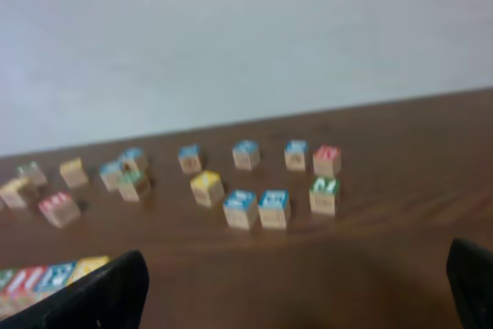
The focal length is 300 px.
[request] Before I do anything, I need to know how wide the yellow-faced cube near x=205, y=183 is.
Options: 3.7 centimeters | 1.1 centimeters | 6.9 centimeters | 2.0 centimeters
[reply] 3.7 centimeters
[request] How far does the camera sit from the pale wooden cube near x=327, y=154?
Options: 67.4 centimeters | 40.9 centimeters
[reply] 40.9 centimeters
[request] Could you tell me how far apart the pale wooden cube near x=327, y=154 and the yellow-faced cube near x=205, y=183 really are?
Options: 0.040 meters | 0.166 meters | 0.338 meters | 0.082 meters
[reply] 0.166 meters
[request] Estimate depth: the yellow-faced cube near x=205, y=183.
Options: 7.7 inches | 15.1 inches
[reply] 15.1 inches
